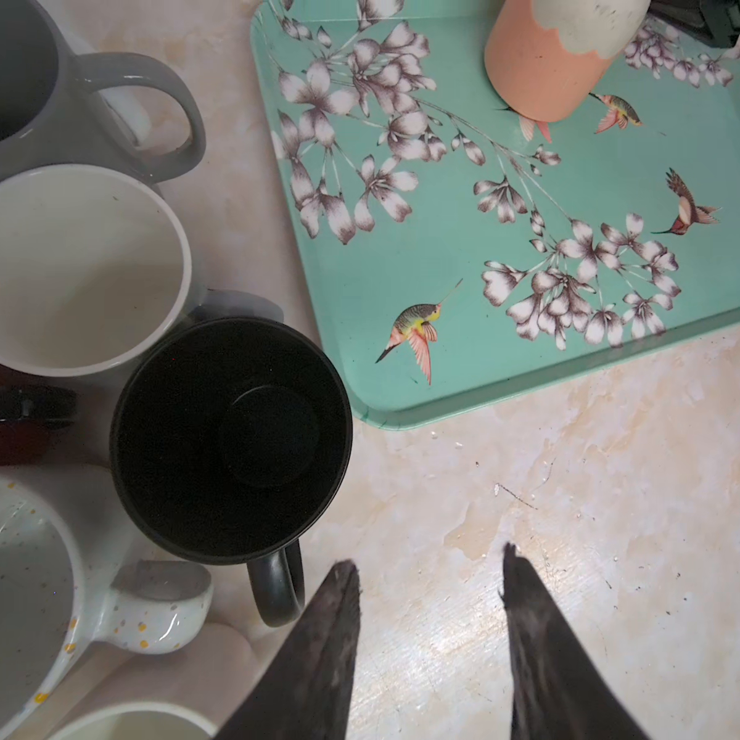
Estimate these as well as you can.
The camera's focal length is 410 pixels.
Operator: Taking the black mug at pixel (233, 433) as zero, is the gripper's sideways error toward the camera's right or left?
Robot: right
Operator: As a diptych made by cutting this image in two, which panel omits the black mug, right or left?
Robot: right
